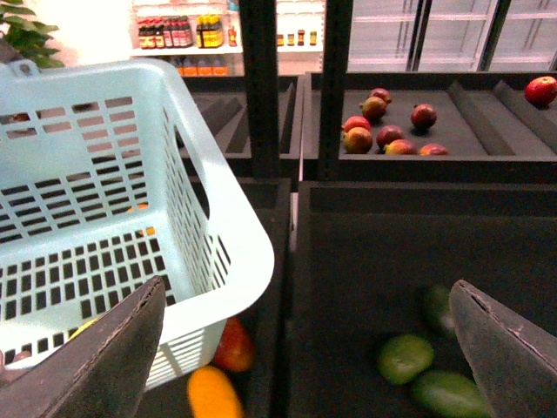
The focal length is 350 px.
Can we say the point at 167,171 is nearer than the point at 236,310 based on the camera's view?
No

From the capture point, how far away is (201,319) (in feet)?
0.554

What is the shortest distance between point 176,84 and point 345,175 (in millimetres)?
542

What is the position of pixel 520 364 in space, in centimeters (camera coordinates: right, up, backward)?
(5.2, -3.3, -7.5)

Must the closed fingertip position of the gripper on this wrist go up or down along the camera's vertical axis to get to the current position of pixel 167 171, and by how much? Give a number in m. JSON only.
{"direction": "up", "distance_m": 0.068}

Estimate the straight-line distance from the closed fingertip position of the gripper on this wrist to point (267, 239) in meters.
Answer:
0.108

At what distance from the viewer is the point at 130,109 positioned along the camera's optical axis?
1.135 ft

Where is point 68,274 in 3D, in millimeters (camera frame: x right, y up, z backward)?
(-239, -70, -390)

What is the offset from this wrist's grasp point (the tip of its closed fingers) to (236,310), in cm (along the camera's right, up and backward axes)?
(-2.9, -2.6, -7.2)

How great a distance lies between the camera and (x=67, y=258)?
0.402 metres

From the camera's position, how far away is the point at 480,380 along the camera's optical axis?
0.087 meters

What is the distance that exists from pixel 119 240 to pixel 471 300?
0.413m

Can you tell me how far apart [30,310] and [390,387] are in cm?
44.4

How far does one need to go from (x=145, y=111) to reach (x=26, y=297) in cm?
24.0

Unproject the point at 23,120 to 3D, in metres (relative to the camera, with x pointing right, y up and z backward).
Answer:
(-0.239, 0.087, -0.322)

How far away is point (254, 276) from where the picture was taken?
0.614 ft

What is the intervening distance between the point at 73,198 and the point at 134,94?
142 mm

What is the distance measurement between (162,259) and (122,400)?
1.141 ft

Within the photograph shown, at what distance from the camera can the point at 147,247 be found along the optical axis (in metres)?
0.414

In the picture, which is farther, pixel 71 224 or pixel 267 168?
pixel 267 168

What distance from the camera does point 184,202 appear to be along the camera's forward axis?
0.334 metres

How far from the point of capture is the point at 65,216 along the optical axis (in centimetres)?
39.9

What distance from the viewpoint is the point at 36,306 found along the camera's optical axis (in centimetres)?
36.4

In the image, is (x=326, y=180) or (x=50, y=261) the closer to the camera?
(x=50, y=261)

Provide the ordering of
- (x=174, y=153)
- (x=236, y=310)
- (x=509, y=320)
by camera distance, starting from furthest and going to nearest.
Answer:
1. (x=174, y=153)
2. (x=236, y=310)
3. (x=509, y=320)

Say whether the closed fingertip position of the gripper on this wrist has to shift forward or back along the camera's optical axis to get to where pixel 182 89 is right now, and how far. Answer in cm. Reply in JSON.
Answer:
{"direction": "forward", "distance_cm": 21.0}

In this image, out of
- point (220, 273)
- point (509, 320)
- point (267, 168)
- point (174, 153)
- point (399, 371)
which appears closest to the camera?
point (509, 320)
